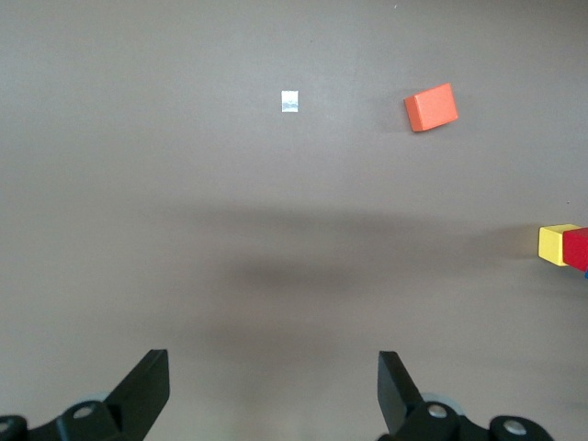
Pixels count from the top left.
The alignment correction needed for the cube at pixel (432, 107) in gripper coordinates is 19 cm to the right and 19 cm up.
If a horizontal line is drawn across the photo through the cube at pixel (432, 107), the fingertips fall below it.
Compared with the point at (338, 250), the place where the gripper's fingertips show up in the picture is lower.
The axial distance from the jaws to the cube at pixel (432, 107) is 33 cm.
